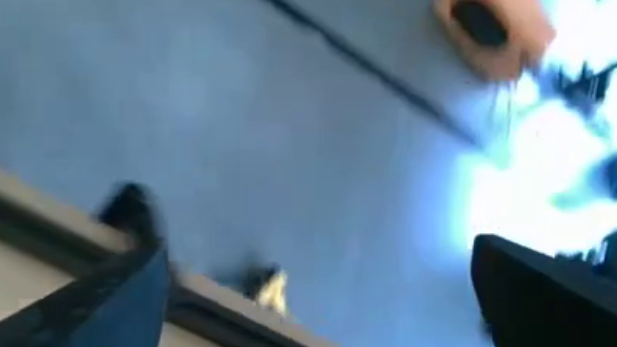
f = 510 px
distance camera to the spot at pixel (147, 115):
130.9 cm
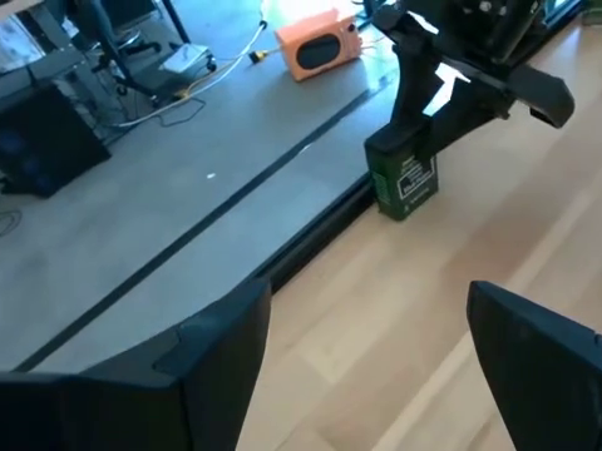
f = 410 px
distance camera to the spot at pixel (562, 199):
32.9 cm
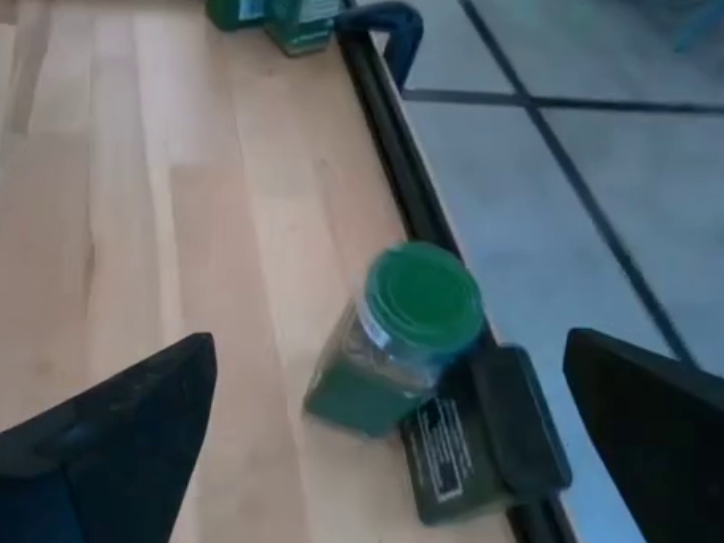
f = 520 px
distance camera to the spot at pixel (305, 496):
23.7 cm
